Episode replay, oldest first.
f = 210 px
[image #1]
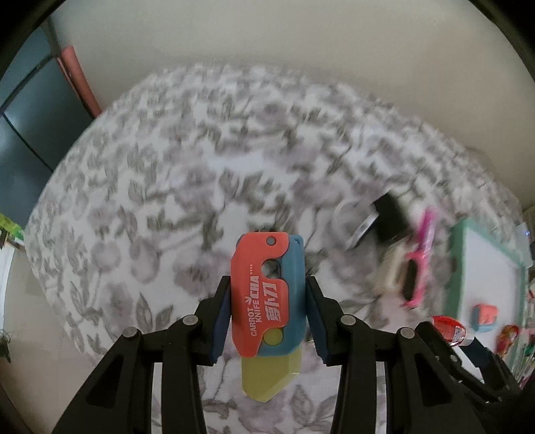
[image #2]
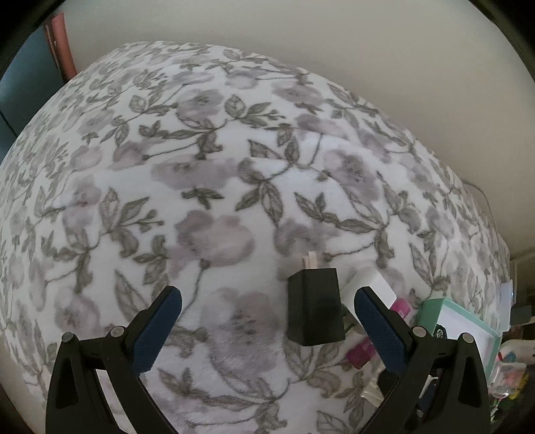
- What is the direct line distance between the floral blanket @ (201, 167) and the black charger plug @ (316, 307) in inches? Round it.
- I'd say 6 inches.
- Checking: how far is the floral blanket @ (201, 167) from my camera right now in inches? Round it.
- 7 inches from the camera.
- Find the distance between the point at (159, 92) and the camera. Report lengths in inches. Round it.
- 9 inches, roughly.
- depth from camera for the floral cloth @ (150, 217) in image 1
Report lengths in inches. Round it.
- The camera is 10 inches from the floral cloth @ (150, 217) in image 1.
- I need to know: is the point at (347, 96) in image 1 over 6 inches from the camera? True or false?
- True
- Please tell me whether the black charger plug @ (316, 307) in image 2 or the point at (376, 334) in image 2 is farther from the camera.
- That's the black charger plug @ (316, 307) in image 2.
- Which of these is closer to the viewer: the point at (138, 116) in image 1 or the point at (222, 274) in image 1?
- Pretty sure it's the point at (222, 274) in image 1.
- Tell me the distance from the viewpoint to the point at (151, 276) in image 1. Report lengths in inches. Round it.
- It's 9 inches away.
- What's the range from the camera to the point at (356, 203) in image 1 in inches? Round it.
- Roughly 10 inches from the viewpoint.
